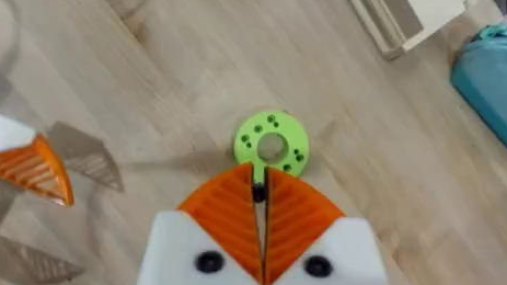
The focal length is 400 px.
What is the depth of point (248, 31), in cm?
48.0
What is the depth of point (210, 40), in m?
0.473
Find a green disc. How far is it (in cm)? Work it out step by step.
Pixel: (273, 145)
Opposite edges: (235, 153), (306, 138)
Span in the image = √((306 - 235)² + (153 - 138)²) = 73 px
Actual span ≈ 8.7 cm
Distance from the camera = focal length × actual span / span in the image = 400 × 8.7 / 73 = 47.7 cm
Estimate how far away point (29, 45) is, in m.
0.442
